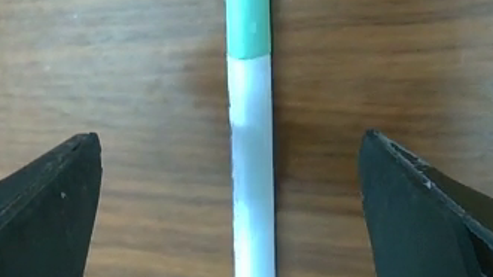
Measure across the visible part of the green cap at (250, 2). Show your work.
Physical size ≈ 1.2 cm
Edge pixels: (227, 3), (268, 2)
Size in the image = √((268 − 227)² + (3 − 2)²) = 41 px
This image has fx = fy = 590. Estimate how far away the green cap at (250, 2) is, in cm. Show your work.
Distance = focal length × physical size / size in the image = 590 × 1.2 / 41 = 17.3 cm
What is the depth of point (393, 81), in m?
0.167
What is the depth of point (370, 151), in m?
0.137
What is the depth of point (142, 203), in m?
0.200
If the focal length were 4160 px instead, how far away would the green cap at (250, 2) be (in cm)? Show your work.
Distance = focal length × physical size / size in the image = 4160 × 1.2 / 41 = 121.8 cm
